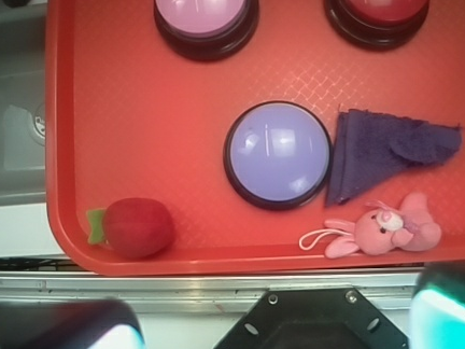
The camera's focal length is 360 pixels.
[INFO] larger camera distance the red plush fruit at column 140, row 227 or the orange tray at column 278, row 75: The orange tray
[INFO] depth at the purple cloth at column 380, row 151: 27.5cm
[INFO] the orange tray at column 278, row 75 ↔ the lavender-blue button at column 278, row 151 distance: 7.5cm
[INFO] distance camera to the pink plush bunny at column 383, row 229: 25.7cm
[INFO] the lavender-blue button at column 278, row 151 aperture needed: 7.6cm
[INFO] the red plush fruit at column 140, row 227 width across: 4.2cm
